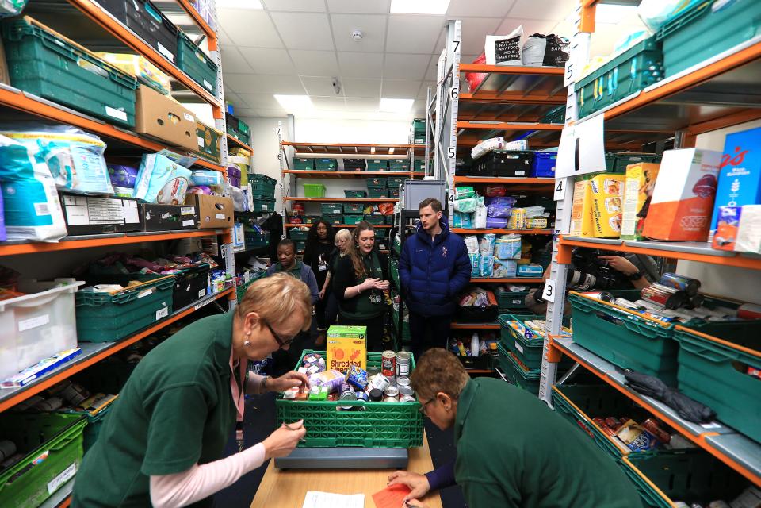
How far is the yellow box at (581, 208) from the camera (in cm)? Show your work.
Opposite edges: (581, 179), (581, 237)
Physical size ≈ 29.1 cm
Apparent size = 237 - 179 = 58 px
Focal length ≈ 290 px
Depth = focal length · physical size / apparent size = 290 · 29.1 / 58 = 145.5 cm
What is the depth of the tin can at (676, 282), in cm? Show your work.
Opposite edges: (661, 276), (700, 289)
Physical size ≈ 19.6 cm
Apparent size = √((700 - 661)² + (289 - 276)²) = 41 px
Depth = focal length · physical size / apparent size = 290 · 19.6 / 41 = 138.6 cm
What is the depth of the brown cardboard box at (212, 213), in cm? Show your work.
Opposite edges: (185, 204), (233, 204)
Physical size ≈ 38.9 cm
Apparent size = 233 - 185 = 48 px
Depth = focal length · physical size / apparent size = 290 · 38.9 / 48 = 235.0 cm
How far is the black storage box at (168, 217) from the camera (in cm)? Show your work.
Opposite edges: (140, 217), (197, 217)
Physical size ≈ 36.6 cm
Apparent size = 197 - 140 = 57 px
Depth = focal length · physical size / apparent size = 290 · 36.6 / 57 = 186.2 cm
